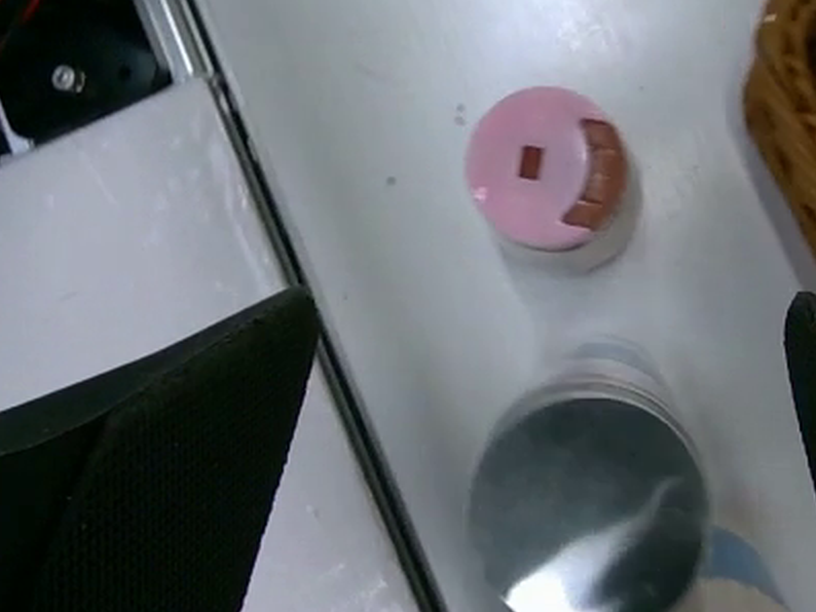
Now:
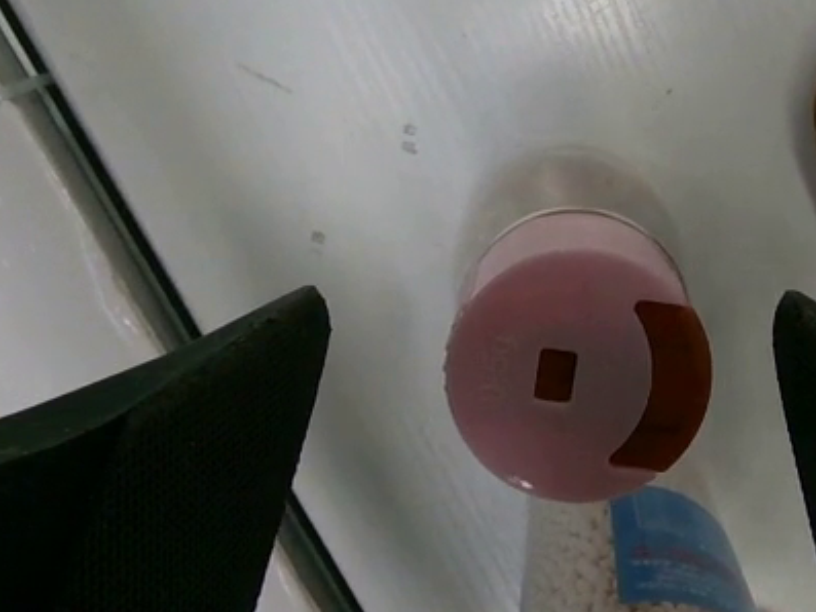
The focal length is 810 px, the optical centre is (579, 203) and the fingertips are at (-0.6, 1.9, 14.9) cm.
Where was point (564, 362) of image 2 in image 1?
[537, 154]
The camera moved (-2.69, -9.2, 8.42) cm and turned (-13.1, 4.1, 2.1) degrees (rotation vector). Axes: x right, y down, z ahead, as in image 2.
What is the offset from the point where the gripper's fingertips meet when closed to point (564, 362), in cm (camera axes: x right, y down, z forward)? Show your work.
In image 1: (537, 154)
Lens distortion: small
With the camera's turn undone = (537, 154) rotated by (13.1, -4.1, -2.1) degrees = (470, -36)
Parallax in y = -36 - 362 = -398 px
Pixels from centre = -36 - 203 = -239 px
Depth = (focal length * move down - pixels from centre * move ahead) / parallax = (810 * (-9.2) - (-239) * 8.42) / (-398) = (-7452 - (-2012.38)) / (-398) = -5439.62 / (-398) = 13.7 cm
Right of the camera = (x - centre x) * depth / focal length = (564 - 579) * 13.7 / 810 = -0.3 cm
Down from the camera = (y - centre y) * depth / focal length = (362 - 203) * 13.7 / 810 = 2.7 cm
Offset = (right, down, depth) - fingertips = (-0.3, 2.7, 13.7) - (-0.6, 1.9, 14.9) = (0.3, 0.8, -1.2) cm
Is that point where the fingertips would close? yes
